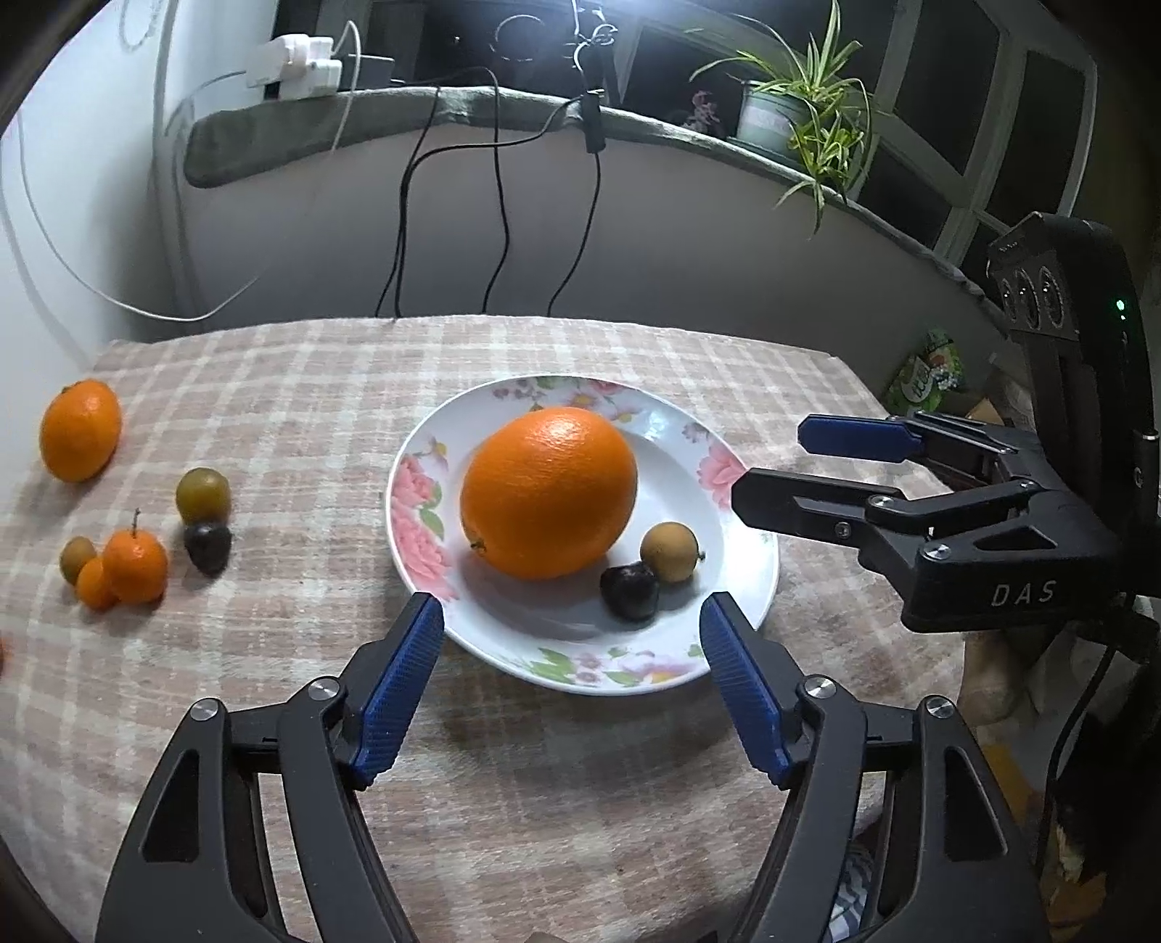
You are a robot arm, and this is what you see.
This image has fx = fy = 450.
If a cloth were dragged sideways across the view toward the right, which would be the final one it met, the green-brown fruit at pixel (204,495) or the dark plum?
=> The dark plum
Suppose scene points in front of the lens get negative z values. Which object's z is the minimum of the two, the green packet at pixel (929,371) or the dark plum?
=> The green packet
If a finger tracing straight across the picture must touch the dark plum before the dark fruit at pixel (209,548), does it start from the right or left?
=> Right
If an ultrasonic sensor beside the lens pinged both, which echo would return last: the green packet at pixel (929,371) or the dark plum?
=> The green packet
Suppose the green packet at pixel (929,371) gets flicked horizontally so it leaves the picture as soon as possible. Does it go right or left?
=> Right
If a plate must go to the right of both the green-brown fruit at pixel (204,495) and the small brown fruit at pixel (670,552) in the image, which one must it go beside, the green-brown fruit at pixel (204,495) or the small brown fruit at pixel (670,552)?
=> The small brown fruit
